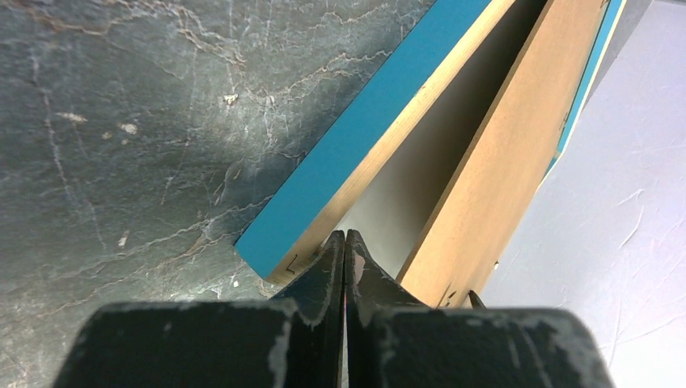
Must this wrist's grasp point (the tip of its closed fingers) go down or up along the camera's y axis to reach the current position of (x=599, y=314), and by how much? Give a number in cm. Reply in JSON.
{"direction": "down", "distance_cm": 18.7}

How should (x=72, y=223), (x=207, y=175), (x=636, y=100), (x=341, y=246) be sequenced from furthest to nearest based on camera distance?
1. (x=636, y=100)
2. (x=341, y=246)
3. (x=207, y=175)
4. (x=72, y=223)

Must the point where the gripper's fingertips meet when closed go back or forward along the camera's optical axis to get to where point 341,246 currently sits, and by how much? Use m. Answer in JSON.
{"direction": "back", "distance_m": 0.026}

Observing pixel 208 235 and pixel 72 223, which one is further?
pixel 208 235

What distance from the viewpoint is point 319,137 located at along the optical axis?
0.13m

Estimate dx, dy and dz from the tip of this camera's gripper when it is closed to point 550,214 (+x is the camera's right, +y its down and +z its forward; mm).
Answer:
(372, 17, 489)

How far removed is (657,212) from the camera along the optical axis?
1.827 feet

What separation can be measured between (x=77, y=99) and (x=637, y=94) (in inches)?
29.36

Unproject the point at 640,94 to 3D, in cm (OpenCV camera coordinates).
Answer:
(48.0, -16.5, 57.0)

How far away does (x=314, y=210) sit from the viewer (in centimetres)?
12.2

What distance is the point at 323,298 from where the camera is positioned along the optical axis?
0.08 metres

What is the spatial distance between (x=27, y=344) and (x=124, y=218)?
4.0 centimetres

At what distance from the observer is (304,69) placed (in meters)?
0.11

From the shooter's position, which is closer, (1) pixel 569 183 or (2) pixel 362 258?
(2) pixel 362 258

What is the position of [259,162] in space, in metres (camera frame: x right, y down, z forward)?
(-0.029, -0.011, 0.115)

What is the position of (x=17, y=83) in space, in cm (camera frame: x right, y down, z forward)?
(-5.9, -2.0, 6.2)

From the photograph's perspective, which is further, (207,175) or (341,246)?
(341,246)

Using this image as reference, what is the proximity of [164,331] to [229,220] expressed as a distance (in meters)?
0.09

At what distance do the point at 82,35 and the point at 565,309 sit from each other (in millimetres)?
751

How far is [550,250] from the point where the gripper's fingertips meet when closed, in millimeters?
620

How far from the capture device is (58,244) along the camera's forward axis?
0.08 meters

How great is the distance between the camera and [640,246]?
1.864ft

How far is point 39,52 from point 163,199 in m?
0.04

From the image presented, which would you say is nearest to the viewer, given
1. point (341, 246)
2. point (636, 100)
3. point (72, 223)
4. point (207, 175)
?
point (72, 223)

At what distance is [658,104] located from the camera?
557 millimetres

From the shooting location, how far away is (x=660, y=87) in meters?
0.56
